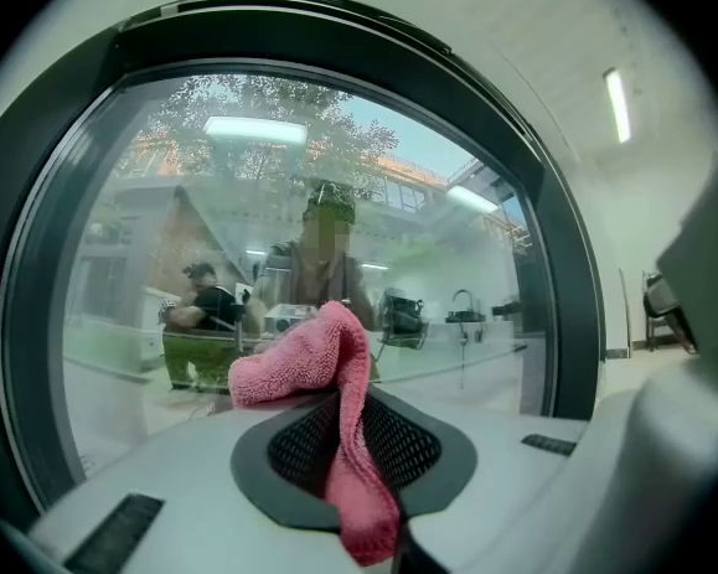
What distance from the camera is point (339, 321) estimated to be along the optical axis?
3.87 inches

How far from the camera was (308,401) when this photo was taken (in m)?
0.083

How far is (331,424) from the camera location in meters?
0.084

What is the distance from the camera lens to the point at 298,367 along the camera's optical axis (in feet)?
0.291

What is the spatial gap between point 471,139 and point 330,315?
0.453m

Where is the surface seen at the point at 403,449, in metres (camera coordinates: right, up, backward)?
(0.020, -0.068, -0.062)

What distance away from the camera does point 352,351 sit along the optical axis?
0.099 meters

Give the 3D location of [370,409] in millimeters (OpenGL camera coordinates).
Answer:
(7, -64, -87)

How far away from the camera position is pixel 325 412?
81mm

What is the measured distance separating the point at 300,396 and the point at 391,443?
52mm

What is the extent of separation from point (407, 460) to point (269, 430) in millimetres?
56

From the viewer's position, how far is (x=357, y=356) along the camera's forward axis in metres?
0.099

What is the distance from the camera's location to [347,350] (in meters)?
0.099

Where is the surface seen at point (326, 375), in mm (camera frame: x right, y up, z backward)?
(-17, -47, -93)

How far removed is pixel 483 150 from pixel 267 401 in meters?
0.539

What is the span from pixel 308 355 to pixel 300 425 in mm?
36

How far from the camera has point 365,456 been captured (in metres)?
0.078
